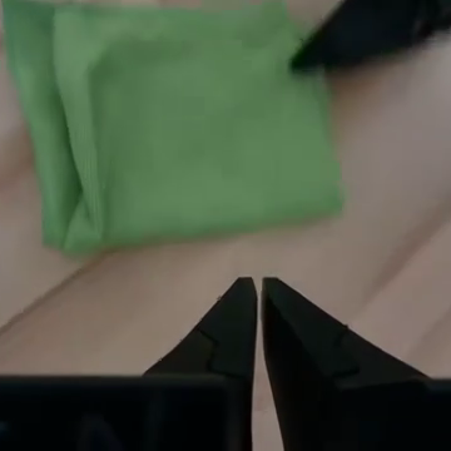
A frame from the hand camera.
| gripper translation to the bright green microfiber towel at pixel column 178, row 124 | left: 4.1 centimetres, up: 2.9 centimetres, forward: 18.0 centimetres |
